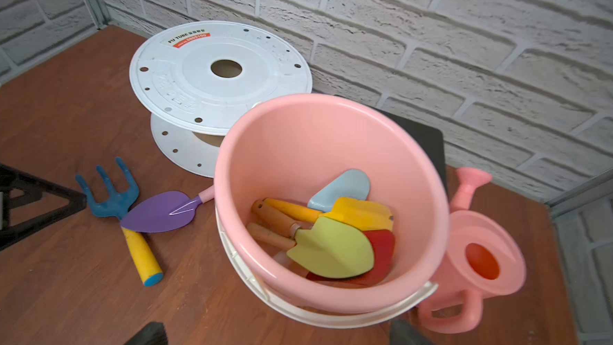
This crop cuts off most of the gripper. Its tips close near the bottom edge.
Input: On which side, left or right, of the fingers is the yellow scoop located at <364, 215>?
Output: Right
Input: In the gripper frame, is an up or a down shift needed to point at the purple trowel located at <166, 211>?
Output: Down
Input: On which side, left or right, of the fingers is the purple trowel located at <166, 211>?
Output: Left
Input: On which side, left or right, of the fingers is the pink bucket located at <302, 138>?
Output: Right
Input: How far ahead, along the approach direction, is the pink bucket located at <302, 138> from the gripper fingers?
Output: 9.5 inches
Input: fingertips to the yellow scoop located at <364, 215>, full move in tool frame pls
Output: Right by 3.9 inches, down by 1.8 inches, forward by 6.8 inches
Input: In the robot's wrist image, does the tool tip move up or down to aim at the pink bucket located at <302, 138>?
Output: Up
